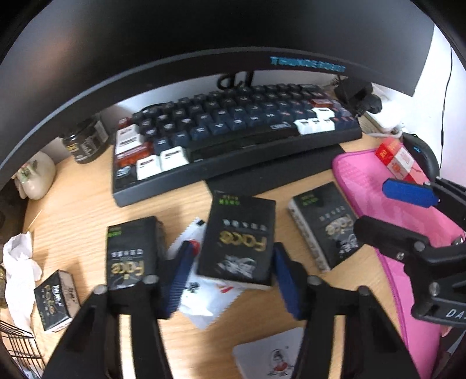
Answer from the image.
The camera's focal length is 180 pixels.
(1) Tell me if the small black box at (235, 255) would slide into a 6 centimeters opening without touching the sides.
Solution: Yes.
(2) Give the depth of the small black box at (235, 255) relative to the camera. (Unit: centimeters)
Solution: 10.5 centimeters.
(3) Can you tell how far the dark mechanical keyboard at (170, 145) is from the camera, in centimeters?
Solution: 15.0 centimeters.
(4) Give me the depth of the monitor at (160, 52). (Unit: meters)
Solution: 0.058 meters.
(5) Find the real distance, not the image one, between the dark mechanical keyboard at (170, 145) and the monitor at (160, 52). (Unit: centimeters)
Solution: 9.7 centimeters.
